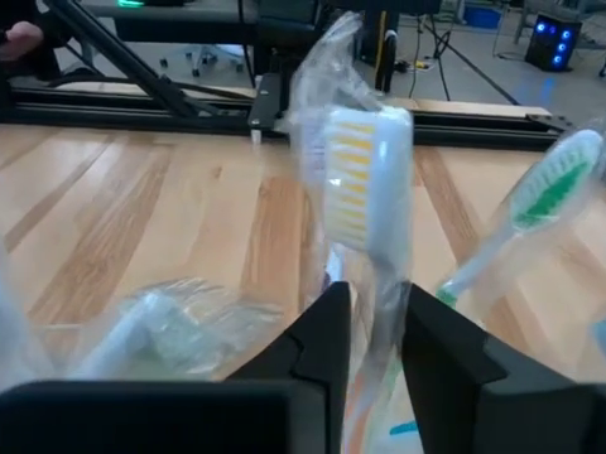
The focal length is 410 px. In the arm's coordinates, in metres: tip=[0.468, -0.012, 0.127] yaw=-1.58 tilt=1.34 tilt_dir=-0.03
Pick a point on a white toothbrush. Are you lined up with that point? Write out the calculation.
White toothbrush: pixel (369, 136)
Spot straight below the gripper: (374, 297)
Gap right in the picture ≈ -0.004 m
Gap up in the picture ≈ 0.017 m
Picture right, in the arm's axes = (cos(yaw), sin(yaw)) = (cos(-1.58), sin(-1.58)) = (-0.009, -1.000)
Picture up, in the arm's axes = (-sin(yaw), cos(yaw)) = (1.000, -0.009)
Move = gap right × picture right + gap up × picture up = -0.004 × (-0.009, -1.000) + 0.017 × (1.000, -0.009) = (0.017, 0.004) m
New position = tip + move = (0.468, -0.012) + (0.017, 0.004) = (0.485, -0.008) m
Distance to move = √(0.017² + 0.004²) = 0.017 m
Lined up (within 0.02 m)? 0.017 < 0.02, so yes
